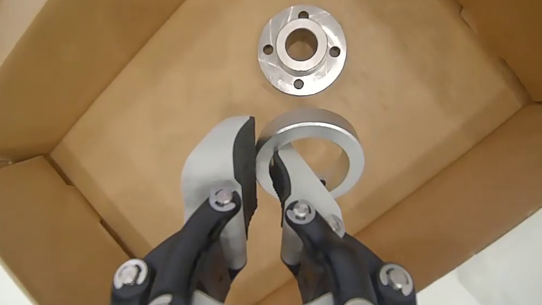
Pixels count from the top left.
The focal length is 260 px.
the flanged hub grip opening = 5.6 cm
